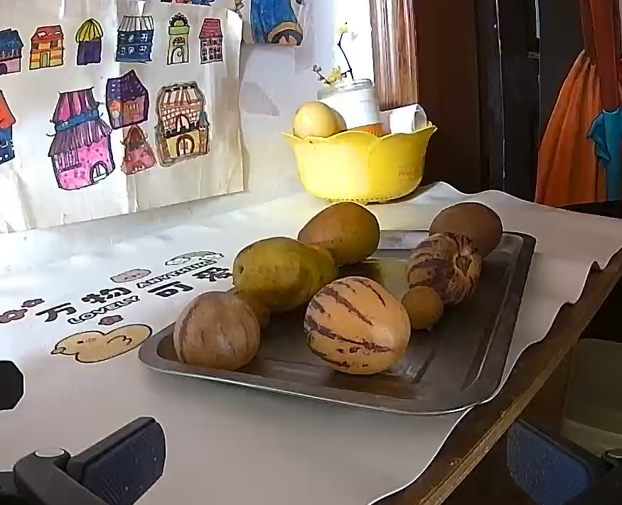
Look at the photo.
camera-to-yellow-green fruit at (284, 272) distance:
343 mm.
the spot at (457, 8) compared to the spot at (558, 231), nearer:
The spot at (558, 231).
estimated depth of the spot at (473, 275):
335 mm.
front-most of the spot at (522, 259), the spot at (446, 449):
The spot at (446, 449).
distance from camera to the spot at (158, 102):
612 mm.
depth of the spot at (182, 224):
662 mm.
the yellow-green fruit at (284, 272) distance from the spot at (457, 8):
693 mm.
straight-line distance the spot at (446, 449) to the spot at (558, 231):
393 mm.
